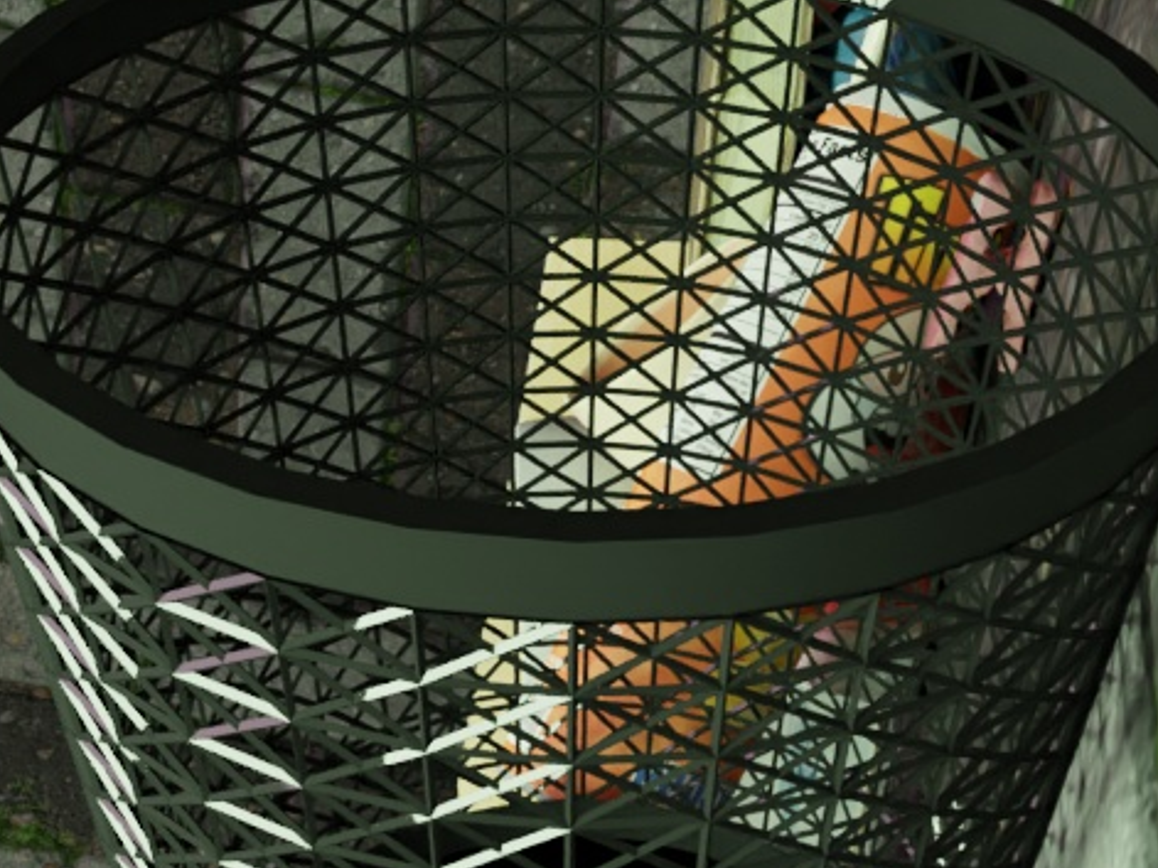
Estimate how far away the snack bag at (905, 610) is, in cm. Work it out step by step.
Endpoints: (941, 355), (847, 700)
True span ~ 10.9 cm
Span in the image = sqrt((941 - 847)**2 + (700 - 355)**2) = 358 px
Focal length ~ 2260 px
Distance = focal length * true span / span in the image = 2260 * 10.9 / 358 = 68.8 cm
